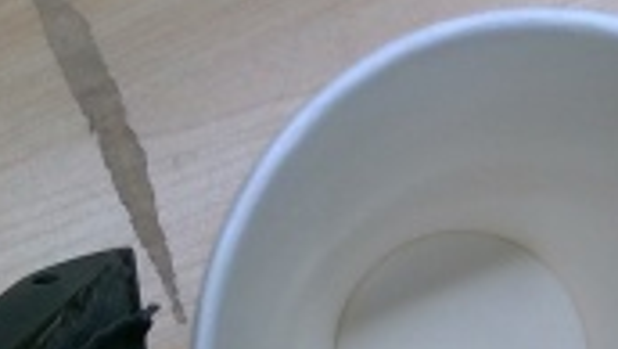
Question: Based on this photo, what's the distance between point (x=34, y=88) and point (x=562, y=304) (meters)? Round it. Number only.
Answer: 0.12

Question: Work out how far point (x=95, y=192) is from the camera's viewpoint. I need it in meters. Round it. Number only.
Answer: 0.18

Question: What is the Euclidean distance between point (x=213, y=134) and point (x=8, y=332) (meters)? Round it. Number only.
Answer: 0.10

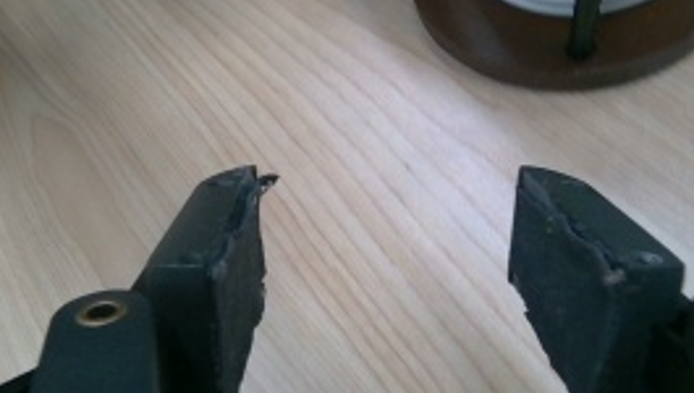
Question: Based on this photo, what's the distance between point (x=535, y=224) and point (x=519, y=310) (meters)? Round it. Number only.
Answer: 0.07

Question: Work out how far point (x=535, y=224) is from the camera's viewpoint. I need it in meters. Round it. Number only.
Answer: 0.09

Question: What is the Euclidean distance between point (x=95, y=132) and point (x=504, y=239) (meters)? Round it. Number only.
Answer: 0.17

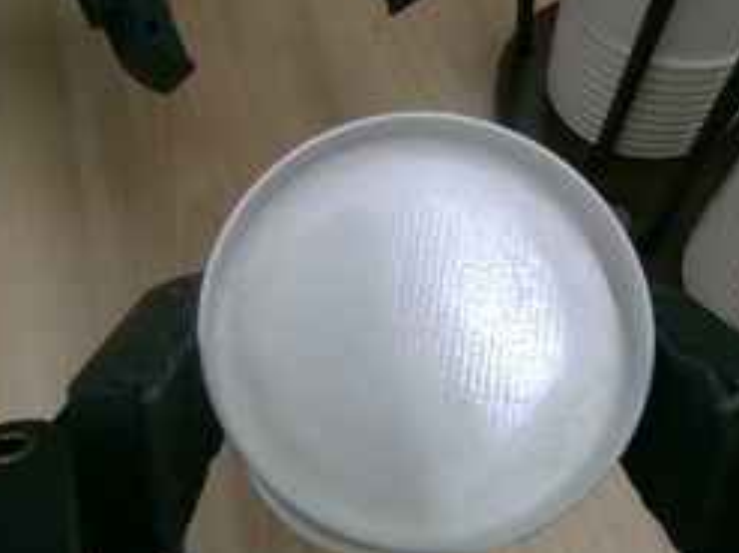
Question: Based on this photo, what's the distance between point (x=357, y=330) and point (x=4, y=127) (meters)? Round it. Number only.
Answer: 0.29

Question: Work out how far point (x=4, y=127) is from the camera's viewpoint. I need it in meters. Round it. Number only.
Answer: 0.30

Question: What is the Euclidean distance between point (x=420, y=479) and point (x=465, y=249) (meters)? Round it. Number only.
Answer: 0.03

